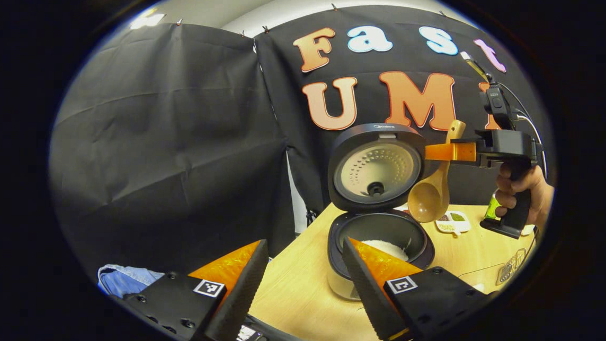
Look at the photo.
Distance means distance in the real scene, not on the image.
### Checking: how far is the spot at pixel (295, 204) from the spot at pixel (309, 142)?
587 millimeters.

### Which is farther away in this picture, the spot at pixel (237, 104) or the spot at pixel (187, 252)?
The spot at pixel (237, 104).

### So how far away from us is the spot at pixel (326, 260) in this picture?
444 millimeters.

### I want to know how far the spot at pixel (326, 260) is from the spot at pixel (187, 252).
584 millimeters.

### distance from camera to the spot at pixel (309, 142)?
1124 millimeters.

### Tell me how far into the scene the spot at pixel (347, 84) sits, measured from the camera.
758 millimeters.

